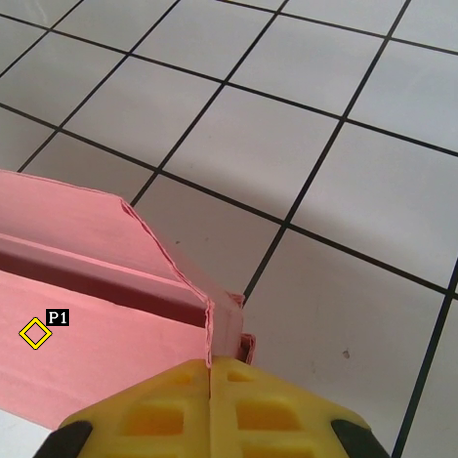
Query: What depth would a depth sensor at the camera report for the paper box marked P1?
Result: 12.6 centimeters.
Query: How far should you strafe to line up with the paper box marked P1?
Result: Left: 5.6 centimeters.
